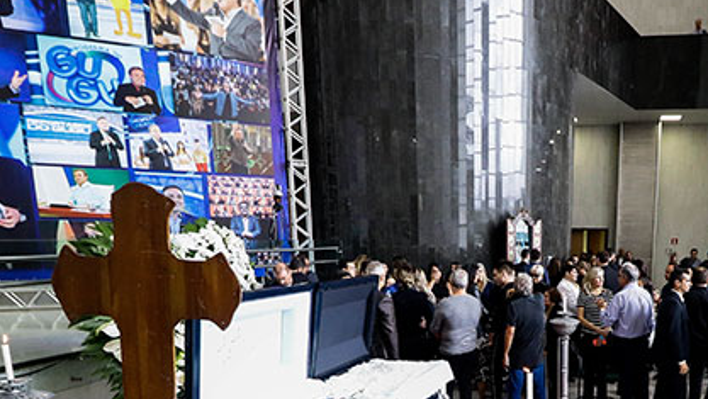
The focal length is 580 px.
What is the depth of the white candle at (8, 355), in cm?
240.4
